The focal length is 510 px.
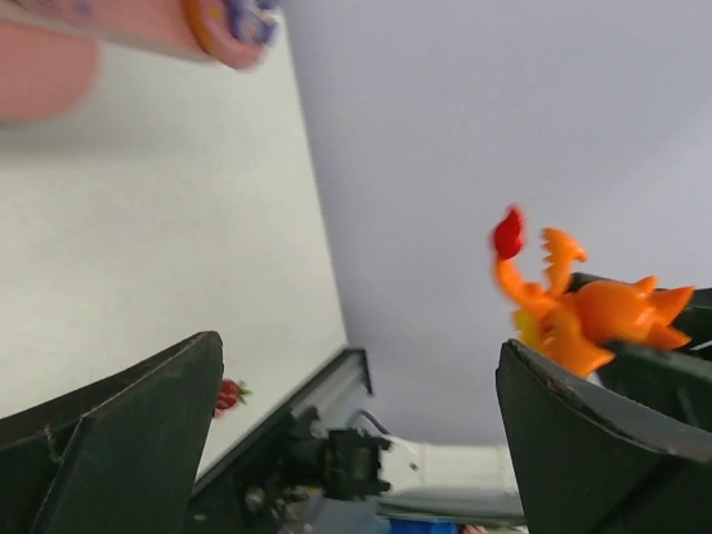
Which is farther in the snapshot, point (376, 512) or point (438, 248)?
point (376, 512)

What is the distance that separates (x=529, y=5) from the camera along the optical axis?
709 mm

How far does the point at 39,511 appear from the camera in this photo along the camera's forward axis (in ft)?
0.229

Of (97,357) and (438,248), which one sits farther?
(438,248)

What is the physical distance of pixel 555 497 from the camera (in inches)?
3.84

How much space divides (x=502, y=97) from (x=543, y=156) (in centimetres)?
10.6

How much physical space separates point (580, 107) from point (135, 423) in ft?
2.463

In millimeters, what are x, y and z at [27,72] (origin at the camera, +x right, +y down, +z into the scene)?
(-234, -138, 372)

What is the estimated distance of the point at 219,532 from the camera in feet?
1.746

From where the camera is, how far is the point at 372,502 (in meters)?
0.893

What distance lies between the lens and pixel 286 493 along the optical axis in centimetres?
63.6

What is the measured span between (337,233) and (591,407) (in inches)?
31.77

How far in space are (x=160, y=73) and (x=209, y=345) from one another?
18.95 inches

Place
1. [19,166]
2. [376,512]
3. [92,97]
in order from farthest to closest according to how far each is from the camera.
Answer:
[376,512] > [92,97] > [19,166]

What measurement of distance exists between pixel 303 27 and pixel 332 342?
51.8 cm

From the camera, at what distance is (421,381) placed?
34.79 inches

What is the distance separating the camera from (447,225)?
812mm

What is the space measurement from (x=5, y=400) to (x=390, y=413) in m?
0.667

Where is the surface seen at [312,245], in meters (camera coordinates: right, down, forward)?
(-0.068, -0.034, 0.801)

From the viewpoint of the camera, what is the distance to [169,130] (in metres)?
0.538

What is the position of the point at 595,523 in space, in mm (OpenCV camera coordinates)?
(39, 42, 79)

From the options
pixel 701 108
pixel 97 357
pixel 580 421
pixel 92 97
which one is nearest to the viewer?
pixel 580 421
